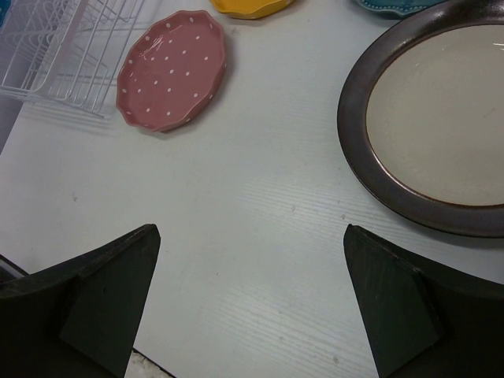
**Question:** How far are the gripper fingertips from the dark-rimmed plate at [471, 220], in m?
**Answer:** 0.196

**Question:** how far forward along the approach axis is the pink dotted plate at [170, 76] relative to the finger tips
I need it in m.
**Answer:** 0.341

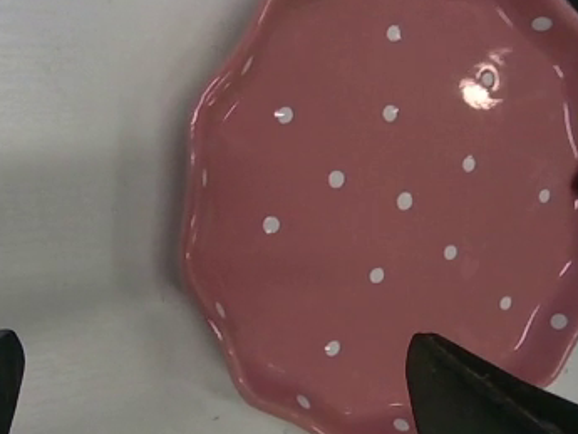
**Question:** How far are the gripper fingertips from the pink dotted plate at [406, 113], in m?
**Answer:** 0.145

